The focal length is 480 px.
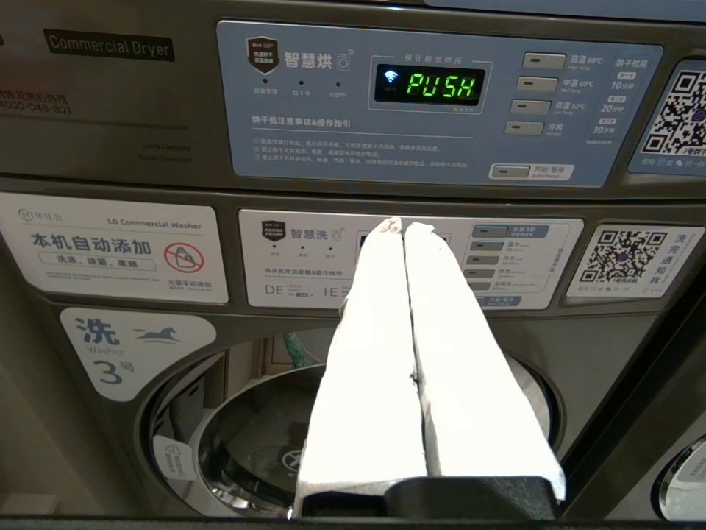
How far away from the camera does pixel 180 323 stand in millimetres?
465

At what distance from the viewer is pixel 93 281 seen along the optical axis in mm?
435

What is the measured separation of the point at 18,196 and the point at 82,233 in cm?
5.2

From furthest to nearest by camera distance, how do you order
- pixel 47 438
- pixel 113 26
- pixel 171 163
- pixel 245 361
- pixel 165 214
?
1. pixel 47 438
2. pixel 245 361
3. pixel 165 214
4. pixel 171 163
5. pixel 113 26

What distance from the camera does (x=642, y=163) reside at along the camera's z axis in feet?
1.21

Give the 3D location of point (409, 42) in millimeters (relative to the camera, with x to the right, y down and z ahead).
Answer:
(35, -134, 295)

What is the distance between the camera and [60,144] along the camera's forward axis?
0.35 metres

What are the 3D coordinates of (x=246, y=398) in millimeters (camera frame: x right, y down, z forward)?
(-124, 156, 570)

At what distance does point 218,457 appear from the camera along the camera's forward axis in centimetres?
66.3

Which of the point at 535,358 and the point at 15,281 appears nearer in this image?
the point at 15,281

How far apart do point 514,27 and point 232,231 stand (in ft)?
0.81

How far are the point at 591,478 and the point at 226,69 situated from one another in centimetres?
81.4

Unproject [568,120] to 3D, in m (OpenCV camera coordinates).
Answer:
(0.148, -0.099, 0.334)

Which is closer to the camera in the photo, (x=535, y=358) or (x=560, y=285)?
(x=560, y=285)

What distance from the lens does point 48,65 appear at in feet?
1.02

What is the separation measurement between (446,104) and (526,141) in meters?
0.07

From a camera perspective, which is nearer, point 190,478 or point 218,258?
point 218,258

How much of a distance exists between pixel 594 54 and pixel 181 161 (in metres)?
0.28

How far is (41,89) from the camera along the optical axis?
323mm

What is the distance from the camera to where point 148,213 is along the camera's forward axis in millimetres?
383

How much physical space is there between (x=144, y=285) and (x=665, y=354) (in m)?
0.61

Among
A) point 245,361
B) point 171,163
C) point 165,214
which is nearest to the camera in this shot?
point 171,163

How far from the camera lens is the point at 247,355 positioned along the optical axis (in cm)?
50.7
